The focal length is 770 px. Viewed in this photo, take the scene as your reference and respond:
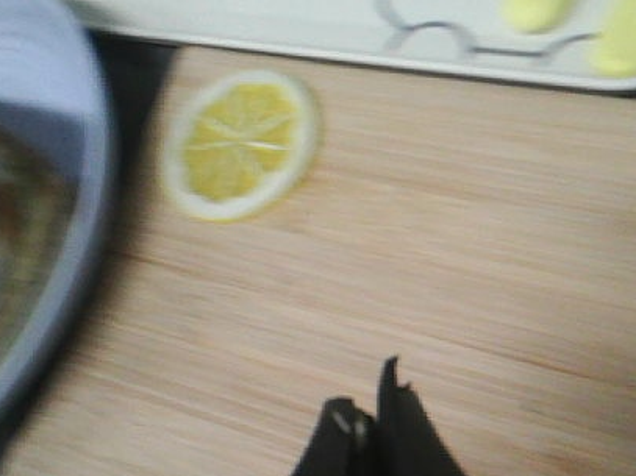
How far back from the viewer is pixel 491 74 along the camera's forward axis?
0.254 meters

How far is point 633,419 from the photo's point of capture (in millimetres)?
209

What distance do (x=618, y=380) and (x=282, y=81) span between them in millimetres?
150

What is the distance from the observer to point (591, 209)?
0.228m

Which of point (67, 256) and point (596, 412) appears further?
point (67, 256)

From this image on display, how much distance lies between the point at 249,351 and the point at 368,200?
0.211ft

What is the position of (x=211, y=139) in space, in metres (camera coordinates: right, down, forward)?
(-0.038, -0.036, 0.281)

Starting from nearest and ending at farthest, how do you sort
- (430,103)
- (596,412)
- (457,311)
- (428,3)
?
(596,412)
(457,311)
(430,103)
(428,3)

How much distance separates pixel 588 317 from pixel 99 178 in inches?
6.82

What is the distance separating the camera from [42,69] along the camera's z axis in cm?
32.2

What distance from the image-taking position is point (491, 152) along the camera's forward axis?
0.802 ft

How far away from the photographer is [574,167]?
0.233m

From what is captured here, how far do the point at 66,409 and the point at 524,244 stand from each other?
0.556 ft

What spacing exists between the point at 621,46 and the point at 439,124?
0.063 metres

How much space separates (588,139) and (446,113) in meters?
0.047

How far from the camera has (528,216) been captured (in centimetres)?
23.5

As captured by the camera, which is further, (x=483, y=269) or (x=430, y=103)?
(x=430, y=103)

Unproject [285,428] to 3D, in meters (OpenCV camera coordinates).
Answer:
(-0.010, 0.061, 0.247)

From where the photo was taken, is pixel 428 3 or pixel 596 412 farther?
pixel 428 3

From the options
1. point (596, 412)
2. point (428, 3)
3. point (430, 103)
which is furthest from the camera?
point (428, 3)

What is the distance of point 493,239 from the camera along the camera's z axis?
237mm

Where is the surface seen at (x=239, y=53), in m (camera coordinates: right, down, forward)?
(-0.029, -0.069, 0.293)

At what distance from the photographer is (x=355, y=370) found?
0.243 metres
